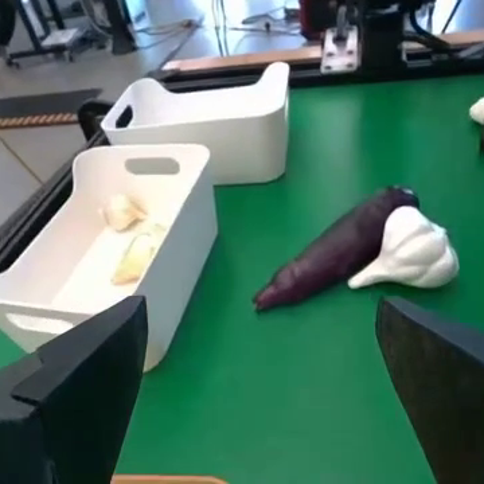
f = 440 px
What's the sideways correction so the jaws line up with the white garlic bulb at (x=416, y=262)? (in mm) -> right by 121
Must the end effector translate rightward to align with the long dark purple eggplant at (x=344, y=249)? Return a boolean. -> true
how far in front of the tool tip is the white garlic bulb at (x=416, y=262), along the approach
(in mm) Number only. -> 186
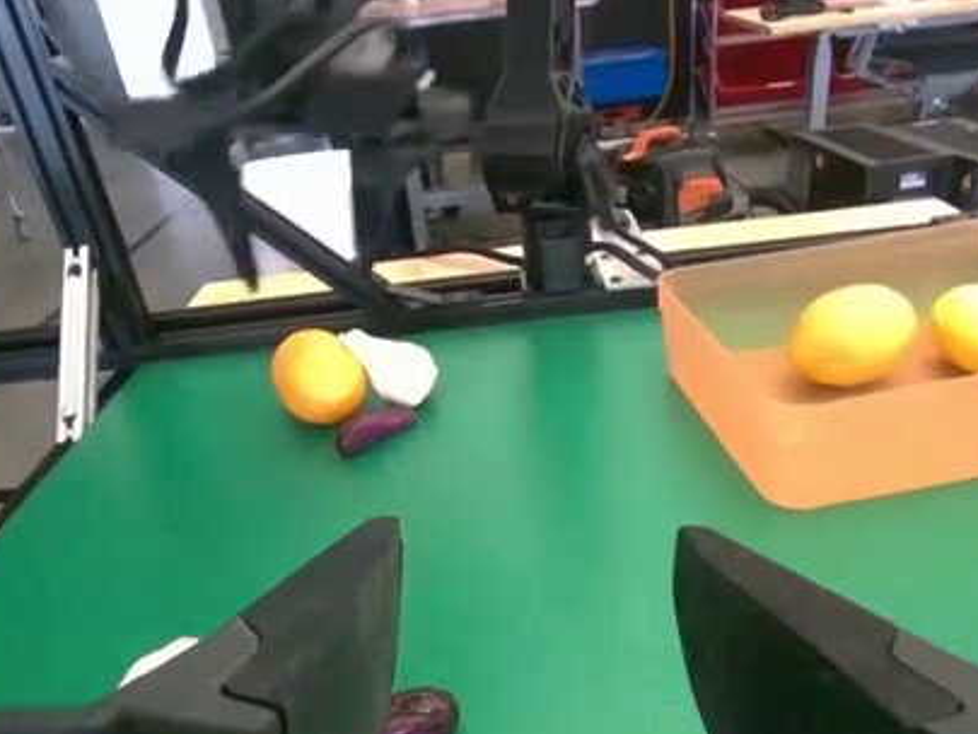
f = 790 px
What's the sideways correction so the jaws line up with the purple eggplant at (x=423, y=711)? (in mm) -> left by 30
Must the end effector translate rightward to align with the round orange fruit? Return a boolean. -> false
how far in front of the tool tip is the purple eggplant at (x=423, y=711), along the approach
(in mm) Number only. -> 142
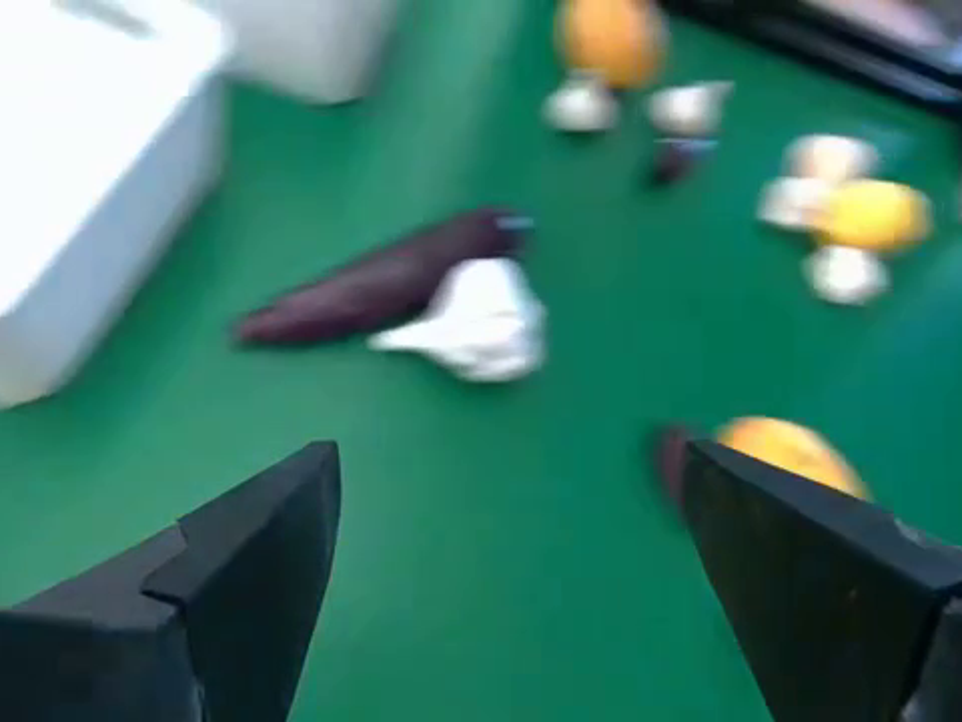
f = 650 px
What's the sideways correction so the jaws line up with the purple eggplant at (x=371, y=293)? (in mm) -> left by 50
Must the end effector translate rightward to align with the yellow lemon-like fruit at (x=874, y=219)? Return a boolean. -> true
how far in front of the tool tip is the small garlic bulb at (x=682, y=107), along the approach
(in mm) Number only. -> 396
